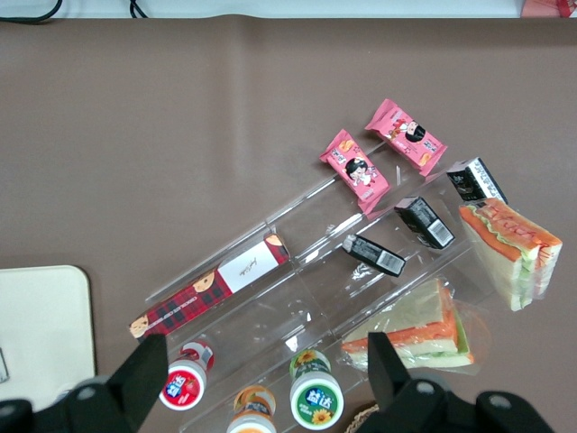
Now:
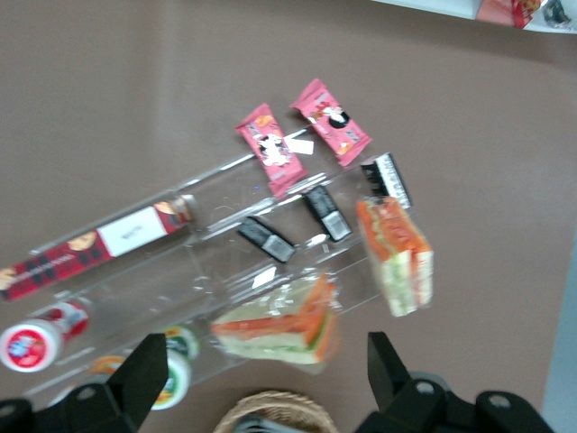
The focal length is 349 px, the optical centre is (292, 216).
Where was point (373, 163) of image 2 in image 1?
[465, 169]
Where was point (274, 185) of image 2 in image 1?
[364, 204]
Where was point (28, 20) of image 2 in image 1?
[118, 92]
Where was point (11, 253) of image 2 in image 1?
[127, 304]
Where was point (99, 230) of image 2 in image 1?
[218, 270]
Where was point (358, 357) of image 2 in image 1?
hidden
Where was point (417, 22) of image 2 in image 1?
[466, 30]
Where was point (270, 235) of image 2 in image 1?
[381, 251]
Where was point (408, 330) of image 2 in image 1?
[507, 325]
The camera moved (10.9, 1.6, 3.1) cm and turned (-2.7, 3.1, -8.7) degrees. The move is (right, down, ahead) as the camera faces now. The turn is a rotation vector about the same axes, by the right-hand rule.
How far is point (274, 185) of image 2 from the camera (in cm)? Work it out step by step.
In image 1: (364, 204)
Lens distortion: small
Without the rotation = (364, 204) rotated by (2.7, -3.1, 8.7) degrees = (347, 197)
Disparity in x = 347 - 274 = 73 px
Pixels from centre = 347 - 292 = 55 px
Depth = (focal length * move right - pixels from centre * move ahead) / disparity = (349 * 10.9 - 55 * 3.1) / 73 = (3804.1 - 170.5) / 73 = 3633.6 / 73 = 49.8 cm
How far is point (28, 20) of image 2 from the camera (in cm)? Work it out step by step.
In image 1: (118, 92)
Lens distortion: small
Without the rotation = (118, 92) rotated by (2.7, -3.1, 8.7) degrees = (113, 42)
Disparity in x = 113 - 28 = 85 px
Pixels from centre = 113 - 292 = -179 px
Depth = (focal length * move right - pixels from centre * move ahead) / disparity = (349 * 10.9 - (-179) * 3.1) / 85 = (3804.1 - (-554.9)) / 85 = 4359 / 85 = 51.3 cm
